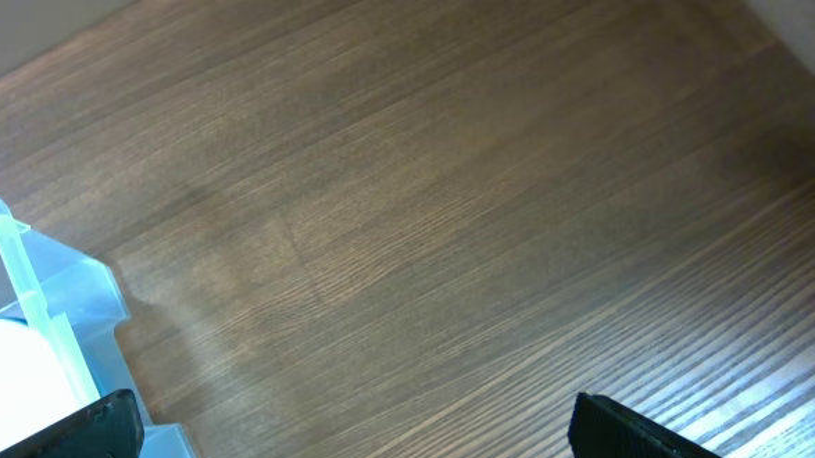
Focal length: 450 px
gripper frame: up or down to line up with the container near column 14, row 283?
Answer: down
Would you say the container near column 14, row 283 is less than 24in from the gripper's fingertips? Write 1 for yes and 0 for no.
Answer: 1
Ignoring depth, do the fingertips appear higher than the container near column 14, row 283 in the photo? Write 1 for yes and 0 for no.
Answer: 0
